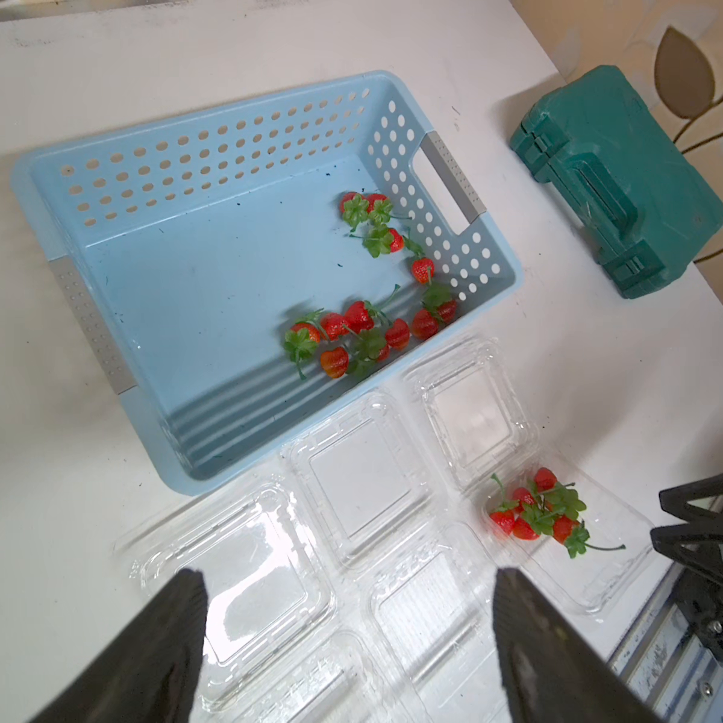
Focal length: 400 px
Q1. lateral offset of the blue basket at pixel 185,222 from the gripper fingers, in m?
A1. Something like 0.137m to the left.

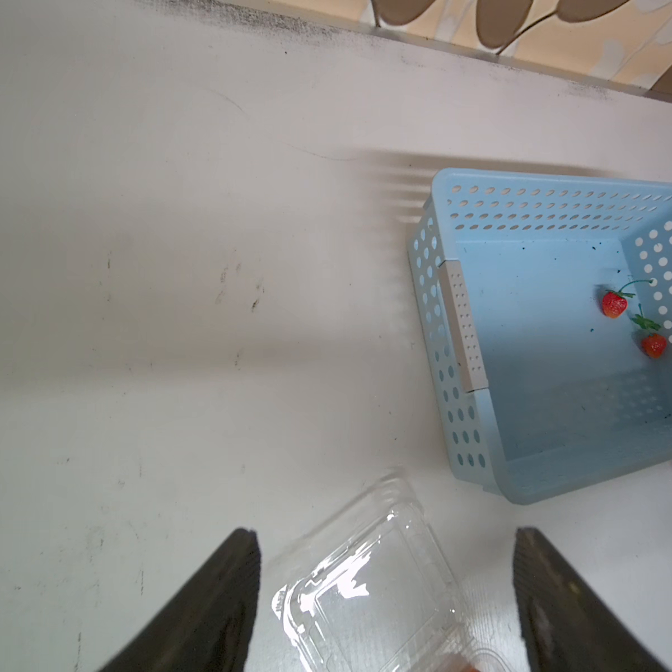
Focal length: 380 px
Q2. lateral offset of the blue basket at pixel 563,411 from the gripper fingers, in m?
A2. Something like 0.158m to the right.

